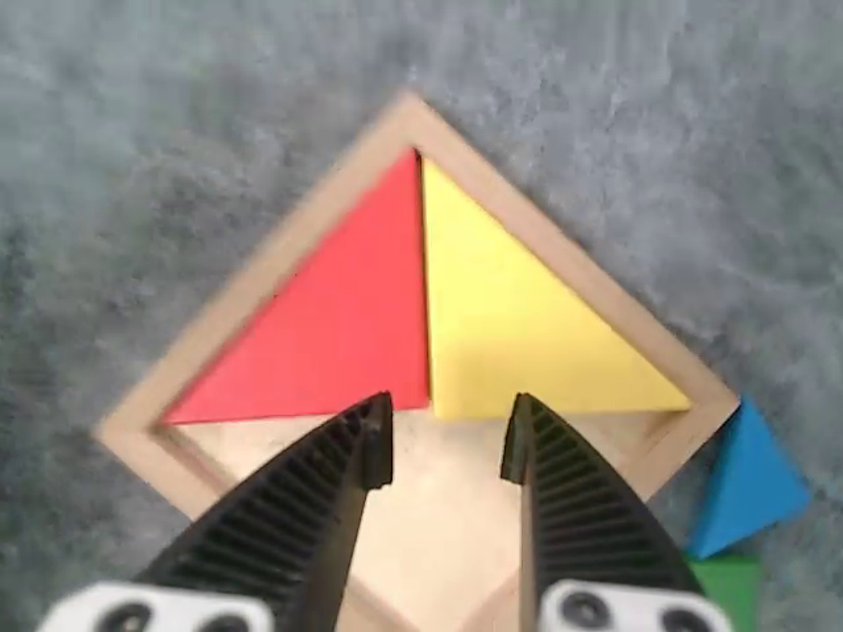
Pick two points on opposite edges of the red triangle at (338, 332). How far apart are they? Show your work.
Real size: about 4.8 cm
Opposite edges: (286, 284), (420, 407)
Size in the image = sqrt((420 - 286)^2 + (407 - 284)^2) = 182 px
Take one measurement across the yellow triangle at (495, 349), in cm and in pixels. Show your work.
Real size: about 4.8 cm
Opposite edges: (436, 413), (559, 281)
Size in the image = sqrt((559 - 436)^2 + (413 - 281)^2) = 180 px
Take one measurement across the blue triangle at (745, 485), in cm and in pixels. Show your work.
Real size: about 2.6 cm
Opposite edges: (713, 474), (805, 506)
Size in the image = sqrt((805 - 713)^2 + (506 - 474)^2) = 97 px
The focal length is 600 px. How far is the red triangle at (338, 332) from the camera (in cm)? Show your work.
Distance from the camera = focal length * real size / size in the image = 600 * 4.8 / 182 = 15.8 cm
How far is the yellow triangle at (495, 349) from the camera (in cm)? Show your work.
Distance from the camera = focal length * real size / size in the image = 600 * 4.8 / 180 = 16.0 cm
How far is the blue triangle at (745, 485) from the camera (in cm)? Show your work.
Distance from the camera = focal length * real size / size in the image = 600 * 2.6 / 97 = 16.1 cm
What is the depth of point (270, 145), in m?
0.164
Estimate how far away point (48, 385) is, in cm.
16.7
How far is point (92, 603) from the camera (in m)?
0.071
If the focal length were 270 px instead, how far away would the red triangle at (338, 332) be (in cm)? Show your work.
Distance from the camera = focal length * real size / size in the image = 270 * 4.8 / 182 = 7.1 cm
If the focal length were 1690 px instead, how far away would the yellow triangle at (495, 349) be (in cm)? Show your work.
Distance from the camera = focal length * real size / size in the image = 1690 * 4.8 / 180 = 45.1 cm
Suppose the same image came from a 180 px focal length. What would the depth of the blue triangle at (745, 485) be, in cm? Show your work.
Distance from the camera = focal length * real size / size in the image = 180 * 2.6 / 97 = 4.8 cm
